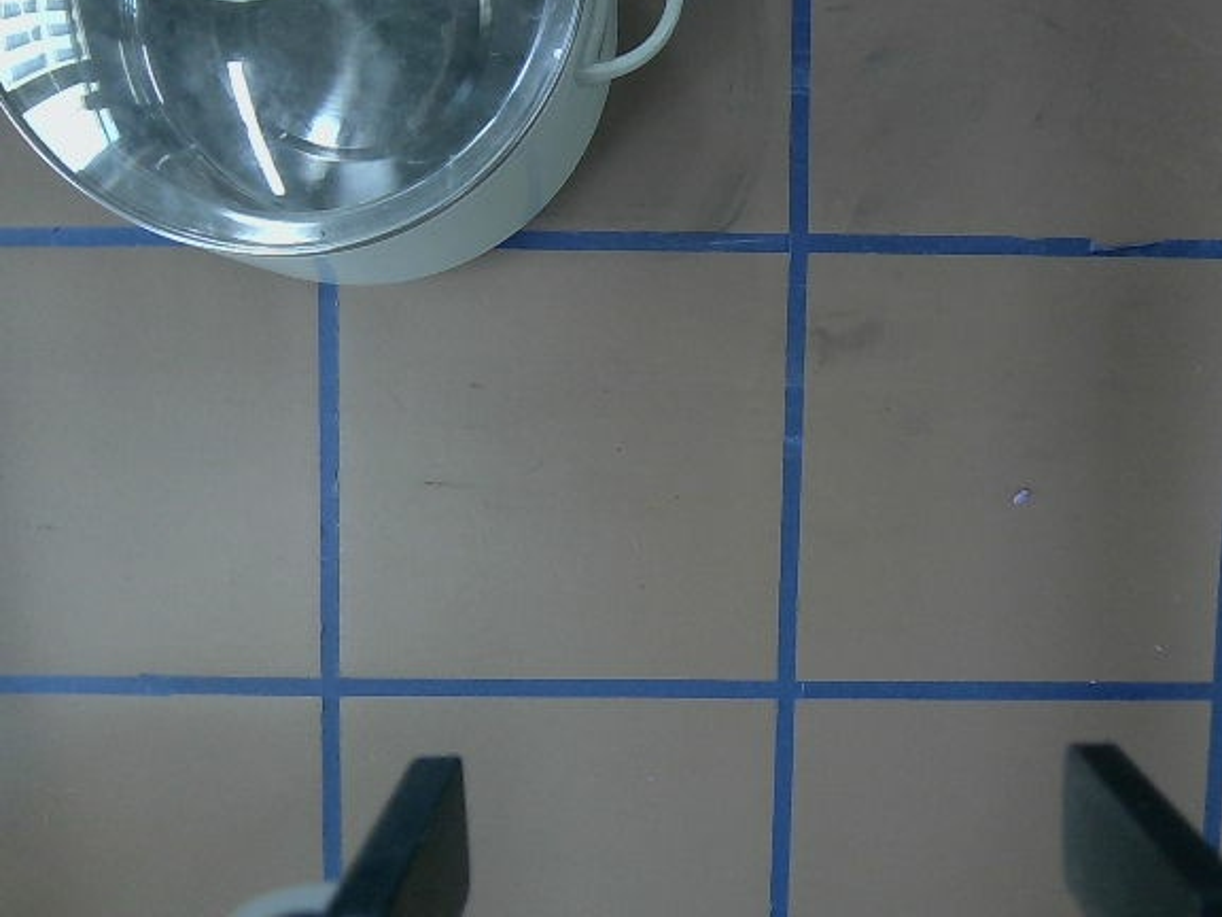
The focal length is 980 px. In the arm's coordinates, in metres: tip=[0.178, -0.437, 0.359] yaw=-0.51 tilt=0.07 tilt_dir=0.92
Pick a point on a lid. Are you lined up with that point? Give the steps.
Lid: pixel (281, 77)
Where the gripper would land: (703, 502)
Gap right in the picture: about -0.179 m
Gap up in the picture: about 0.197 m
Picture right, in the arm's axes = (cos(yaw), sin(yaw)) = (cos(-0.51), sin(-0.51)) = (0.873, -0.488)
Picture up, in the arm's axes = (-sin(yaw), cos(yaw)) = (0.488, 0.873)
Move = gap right * picture right + gap up * picture up = -0.179 * (0.873, -0.488) + 0.197 * (0.488, 0.873) = (-0.060, 0.259) m
New position = tip + move = (0.178, -0.437) + (-0.060, 0.259) = (0.118, -0.178) m
Length of the move = sqrt((-0.060)^2 + 0.259^2) = 0.266 m
Lined up (within 0.02 m)? 0.266 >= 0.02, so no
